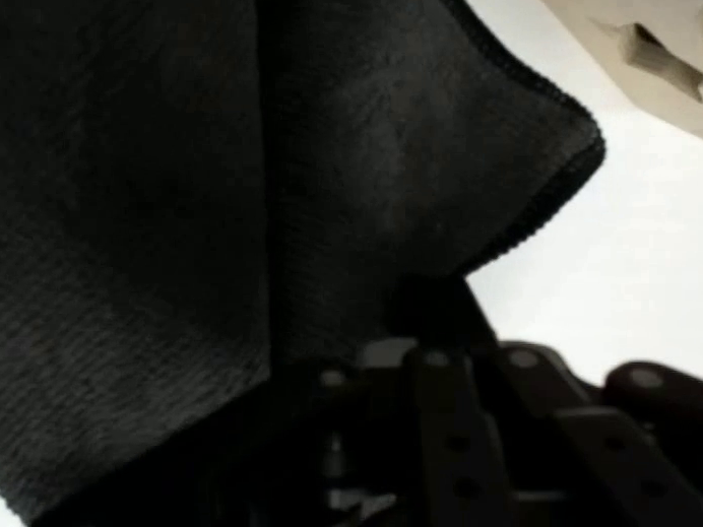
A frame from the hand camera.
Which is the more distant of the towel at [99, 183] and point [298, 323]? Point [298, 323].
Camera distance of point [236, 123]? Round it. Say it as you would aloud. Fourteen centimetres.
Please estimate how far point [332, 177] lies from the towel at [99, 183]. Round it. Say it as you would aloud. Five centimetres.
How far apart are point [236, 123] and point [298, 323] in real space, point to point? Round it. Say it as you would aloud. Five centimetres.
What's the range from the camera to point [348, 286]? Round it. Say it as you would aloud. Sixteen centimetres.
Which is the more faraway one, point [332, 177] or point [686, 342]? Point [686, 342].
